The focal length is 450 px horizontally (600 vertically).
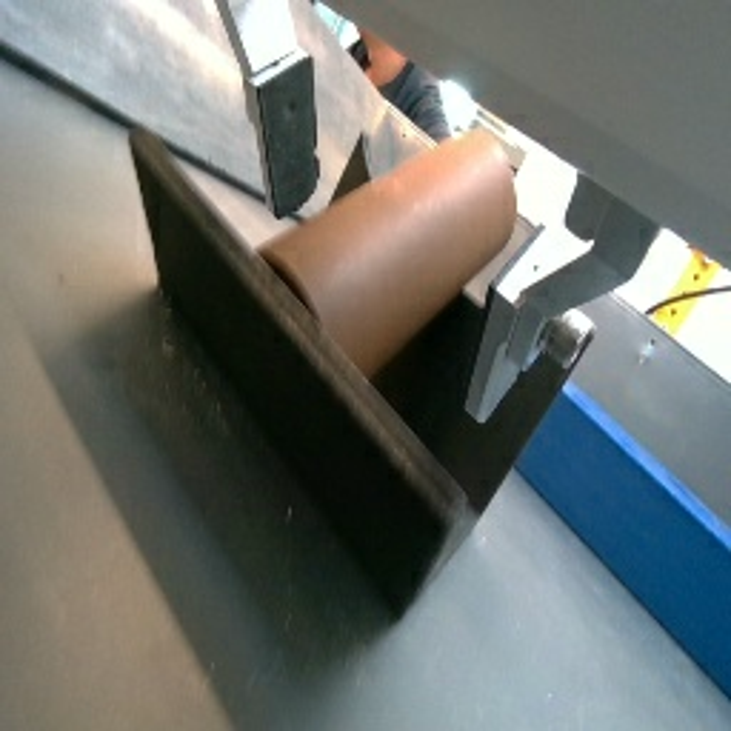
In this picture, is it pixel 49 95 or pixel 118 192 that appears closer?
pixel 118 192

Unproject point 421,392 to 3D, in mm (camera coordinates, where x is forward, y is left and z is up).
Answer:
(189, -27, -9)

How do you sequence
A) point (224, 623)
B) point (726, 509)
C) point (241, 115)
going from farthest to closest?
point (726, 509) > point (241, 115) > point (224, 623)

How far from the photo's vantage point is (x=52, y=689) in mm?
60

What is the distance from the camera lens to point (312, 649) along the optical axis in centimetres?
9.2

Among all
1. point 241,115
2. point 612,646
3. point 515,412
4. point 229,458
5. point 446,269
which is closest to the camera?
point 229,458

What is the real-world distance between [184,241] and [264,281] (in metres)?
0.036

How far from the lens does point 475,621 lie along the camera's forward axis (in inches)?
5.44

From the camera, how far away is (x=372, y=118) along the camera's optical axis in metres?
0.621

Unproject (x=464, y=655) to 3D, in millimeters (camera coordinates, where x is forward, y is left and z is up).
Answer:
(122, -30, -60)

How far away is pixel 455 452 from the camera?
0.595ft

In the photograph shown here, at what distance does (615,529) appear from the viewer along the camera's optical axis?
0.882 ft

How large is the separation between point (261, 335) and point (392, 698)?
2.72 inches

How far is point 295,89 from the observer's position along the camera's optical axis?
0.143m

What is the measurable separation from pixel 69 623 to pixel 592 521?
0.285 m

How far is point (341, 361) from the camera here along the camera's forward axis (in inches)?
3.78

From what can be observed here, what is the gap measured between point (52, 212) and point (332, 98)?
1.397 feet

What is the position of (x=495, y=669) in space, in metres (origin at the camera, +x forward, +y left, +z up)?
(0.127, -0.040, -0.065)

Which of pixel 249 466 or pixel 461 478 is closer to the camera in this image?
pixel 249 466

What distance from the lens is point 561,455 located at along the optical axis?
284mm

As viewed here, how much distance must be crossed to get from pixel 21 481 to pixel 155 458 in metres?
0.027

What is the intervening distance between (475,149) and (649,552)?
8.55 inches

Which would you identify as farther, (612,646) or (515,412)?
(612,646)
